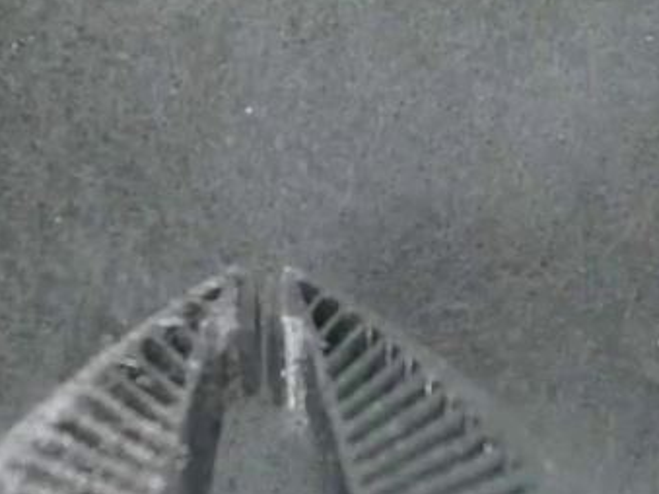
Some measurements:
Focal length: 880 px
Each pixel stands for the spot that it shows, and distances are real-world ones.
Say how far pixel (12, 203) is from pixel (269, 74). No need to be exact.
0.05 m

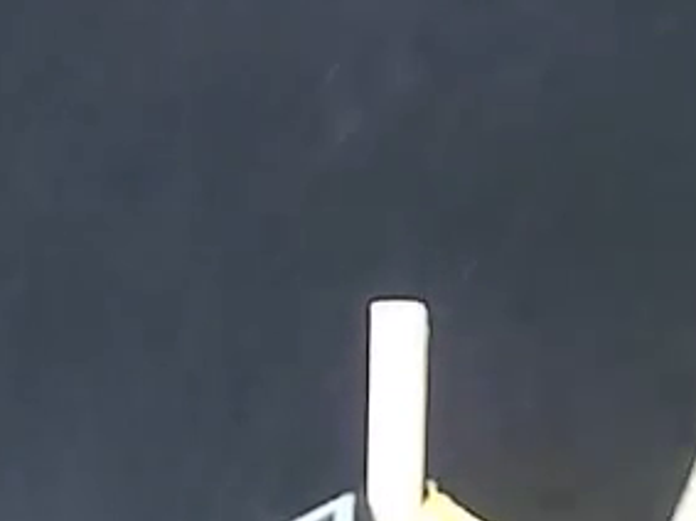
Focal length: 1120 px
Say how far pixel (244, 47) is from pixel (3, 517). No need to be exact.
0.14 m

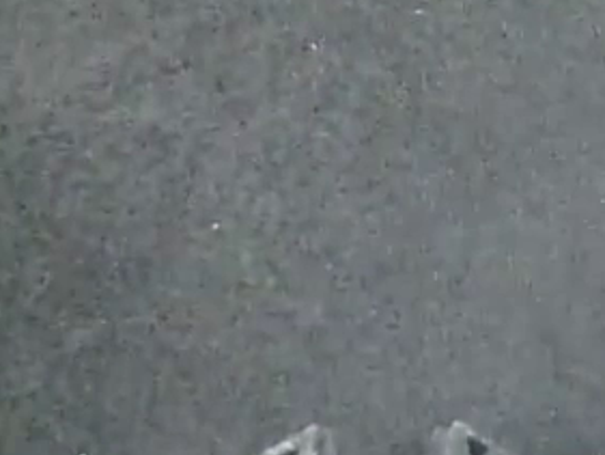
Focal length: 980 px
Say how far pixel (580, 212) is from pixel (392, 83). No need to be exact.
0.05 m

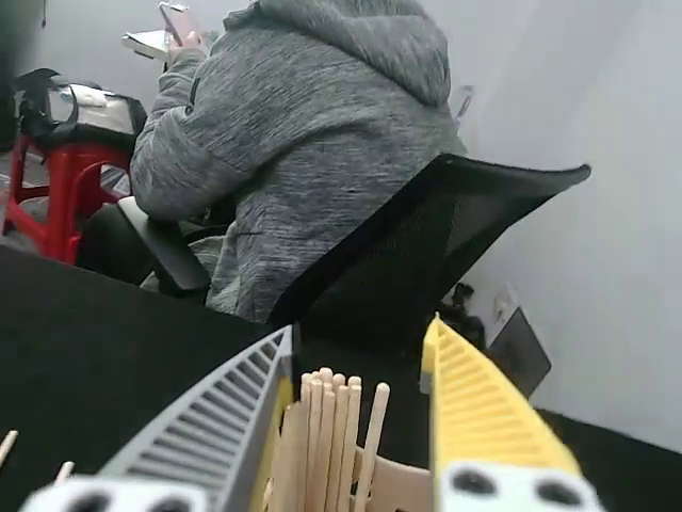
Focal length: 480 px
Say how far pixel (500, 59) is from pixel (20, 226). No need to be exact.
1.62 m

